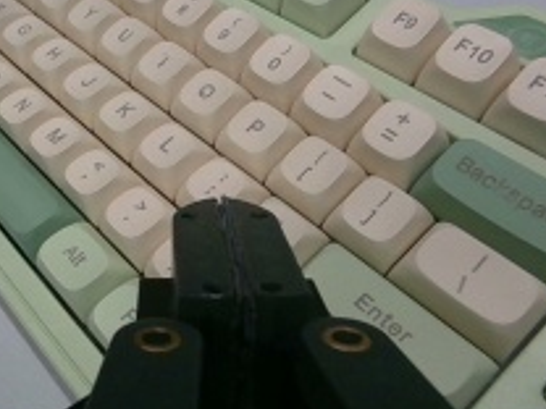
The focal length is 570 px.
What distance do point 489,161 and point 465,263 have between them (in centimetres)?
2.4

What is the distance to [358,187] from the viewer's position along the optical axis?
136 millimetres

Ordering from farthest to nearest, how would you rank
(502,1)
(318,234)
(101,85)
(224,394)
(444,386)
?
1. (502,1)
2. (101,85)
3. (318,234)
4. (444,386)
5. (224,394)

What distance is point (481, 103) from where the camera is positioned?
145mm

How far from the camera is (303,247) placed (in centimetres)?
13.0

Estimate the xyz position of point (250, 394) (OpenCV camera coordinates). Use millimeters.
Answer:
(-3, 25, 75)

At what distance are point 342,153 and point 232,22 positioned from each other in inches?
2.13

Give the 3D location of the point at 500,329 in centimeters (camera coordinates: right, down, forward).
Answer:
(4.3, 2.4, 11.8)

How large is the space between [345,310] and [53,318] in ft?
0.223

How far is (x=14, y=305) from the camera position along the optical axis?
135mm

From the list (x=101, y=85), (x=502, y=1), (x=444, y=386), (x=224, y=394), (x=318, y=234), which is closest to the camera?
(x=224, y=394)

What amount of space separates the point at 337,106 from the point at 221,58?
0.038 m

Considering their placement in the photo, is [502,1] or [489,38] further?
[502,1]

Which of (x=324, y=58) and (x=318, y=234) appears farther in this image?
(x=324, y=58)

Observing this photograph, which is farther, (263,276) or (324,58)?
(324,58)

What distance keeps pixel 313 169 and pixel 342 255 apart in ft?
0.076

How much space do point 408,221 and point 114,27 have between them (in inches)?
4.24

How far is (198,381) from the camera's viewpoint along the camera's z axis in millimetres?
61

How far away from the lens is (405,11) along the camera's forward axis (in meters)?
0.156

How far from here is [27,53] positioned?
6.91 inches

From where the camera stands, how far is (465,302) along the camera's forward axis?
0.121m

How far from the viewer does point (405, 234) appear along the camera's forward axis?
13.0 cm

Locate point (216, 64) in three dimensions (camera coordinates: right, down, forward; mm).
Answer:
(-16, -40, 164)
